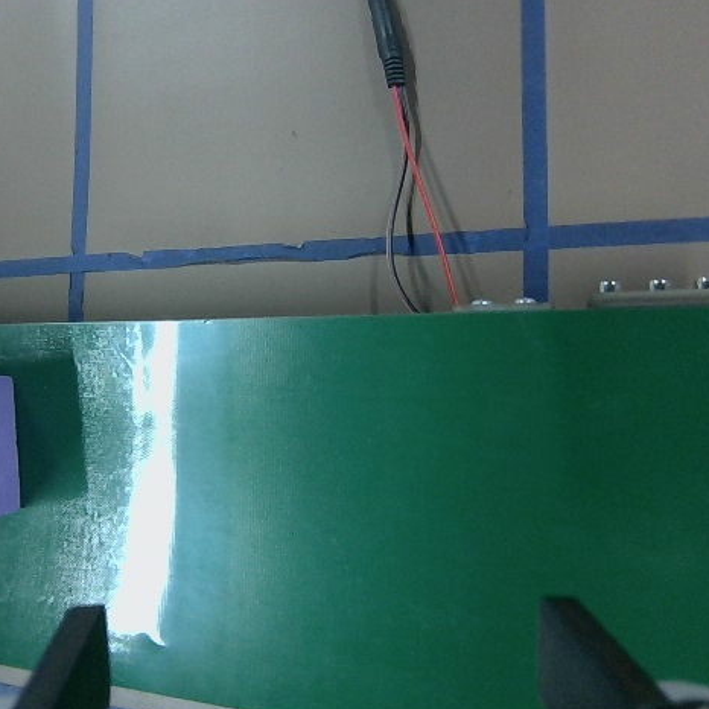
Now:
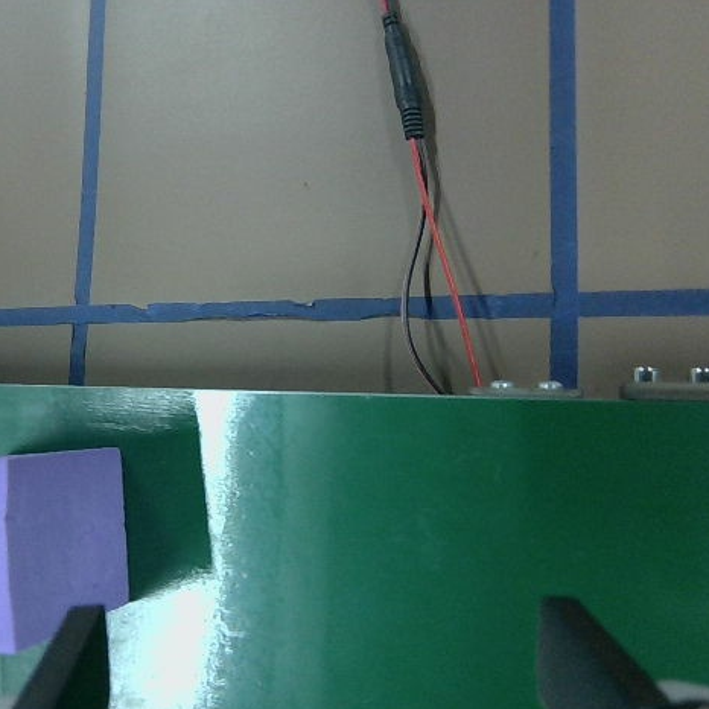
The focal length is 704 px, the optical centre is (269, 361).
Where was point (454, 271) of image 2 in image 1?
[434, 210]
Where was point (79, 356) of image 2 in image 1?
[77, 303]
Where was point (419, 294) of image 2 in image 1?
[402, 233]
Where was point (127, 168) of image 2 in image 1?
[119, 121]
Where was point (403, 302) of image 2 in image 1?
[388, 240]
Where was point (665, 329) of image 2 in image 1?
[627, 257]
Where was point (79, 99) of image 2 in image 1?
[70, 56]
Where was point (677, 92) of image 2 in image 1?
[637, 39]
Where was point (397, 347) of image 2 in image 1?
[383, 283]
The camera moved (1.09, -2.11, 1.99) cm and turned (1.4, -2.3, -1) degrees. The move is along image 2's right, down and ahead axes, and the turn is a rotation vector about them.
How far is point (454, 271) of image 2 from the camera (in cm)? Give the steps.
Same point in image 1: (434, 210)
Lens distortion: small
Without the rotation = (434, 210) rotated by (-1.4, 2.3, 1) degrees = (466, 230)
Parallax in y = 230 - 271 = -41 px
Pixels from centre = 230 - 361 = -131 px
Depth = (focal length * move down - pixels from centre * move ahead) / parallax = (704 * (-2.11) - (-131) * 1.99) / (-41) = (-1485.44 - (-260.69)) / (-41) = -1224.75 / (-41) = 29.9 cm
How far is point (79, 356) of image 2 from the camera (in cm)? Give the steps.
Same point in image 1: (77, 303)
Lens distortion: small
Without the rotation = (77, 303) rotated by (-1.4, 2.3, 1) degrees = (108, 318)
Parallax in y = 318 - 356 = -38 px
Pixels from centre = 318 - 361 = -43 px
Depth = (focal length * move down - pixels from centre * move ahead) / parallax = (704 * (-2.11) - (-43) * 1.99) / (-38) = (-1485.44 - (-85.57)) / (-38) = -1399.87 / (-38) = 36.8 cm
